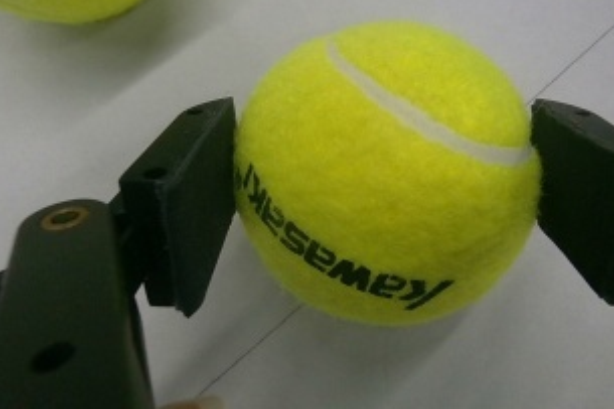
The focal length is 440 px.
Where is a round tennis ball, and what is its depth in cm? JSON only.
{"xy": [387, 166], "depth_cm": 8.1}
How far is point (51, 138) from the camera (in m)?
0.130
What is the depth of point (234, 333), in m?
0.119
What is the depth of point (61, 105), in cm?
13.4
